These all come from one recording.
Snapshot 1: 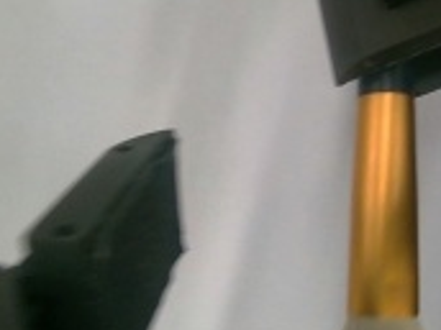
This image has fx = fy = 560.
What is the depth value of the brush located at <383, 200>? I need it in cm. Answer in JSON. {"answer_cm": 11.2}
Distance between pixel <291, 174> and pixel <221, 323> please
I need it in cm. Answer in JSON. {"answer_cm": 5.8}
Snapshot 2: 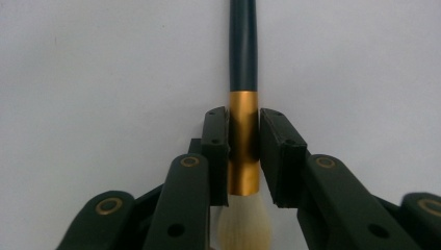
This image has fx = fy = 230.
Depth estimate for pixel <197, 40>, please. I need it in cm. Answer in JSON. {"answer_cm": 10.7}
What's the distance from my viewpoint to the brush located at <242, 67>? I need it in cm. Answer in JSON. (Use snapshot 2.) {"answer_cm": 8.8}
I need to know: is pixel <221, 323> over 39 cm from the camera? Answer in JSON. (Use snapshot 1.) {"answer": false}
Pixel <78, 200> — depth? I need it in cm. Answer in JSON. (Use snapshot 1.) {"answer_cm": 8.5}
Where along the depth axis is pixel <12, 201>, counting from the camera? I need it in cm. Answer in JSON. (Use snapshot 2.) {"answer_cm": 10.7}
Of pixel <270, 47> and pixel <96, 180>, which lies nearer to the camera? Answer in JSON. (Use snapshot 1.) {"answer": "pixel <96, 180>"}
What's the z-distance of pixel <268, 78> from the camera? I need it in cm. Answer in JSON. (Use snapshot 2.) {"answer_cm": 11.0}
